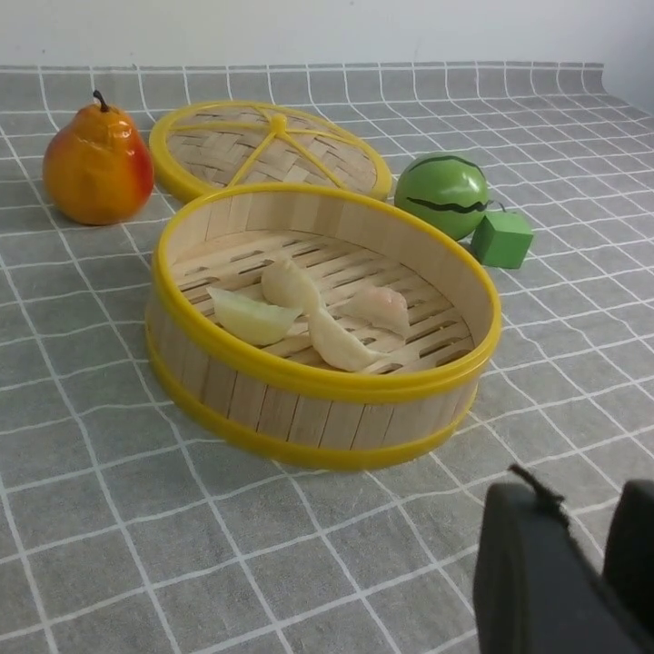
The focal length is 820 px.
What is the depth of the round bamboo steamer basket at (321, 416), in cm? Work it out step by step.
Real size ≈ 20.0 cm
Opposite edges: (153, 267), (477, 384)
Apparent size = √((477 − 153)² + (384 − 267)²) = 344 px
Distance from the camera = focal length × real size ÷ apparent size = 820 × 20.0 ÷ 344 = 47.7 cm
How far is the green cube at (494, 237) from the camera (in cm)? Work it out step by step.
Real size ≈ 5.0 cm
Opposite edges: (473, 235), (531, 243)
Apparent size = √((531 − 473)² + (243 − 235)²) = 59 px
Distance from the camera = focal length × real size ÷ apparent size = 820 × 5.0 ÷ 59 = 69.5 cm
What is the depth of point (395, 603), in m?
0.41
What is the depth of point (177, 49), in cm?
84.0
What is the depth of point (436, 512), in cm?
47.0
